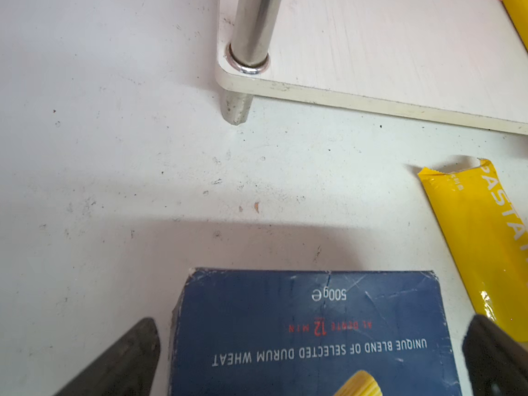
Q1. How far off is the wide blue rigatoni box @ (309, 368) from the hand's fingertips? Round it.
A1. Approx. 2 inches

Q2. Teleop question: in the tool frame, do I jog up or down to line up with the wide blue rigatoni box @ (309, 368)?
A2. Down

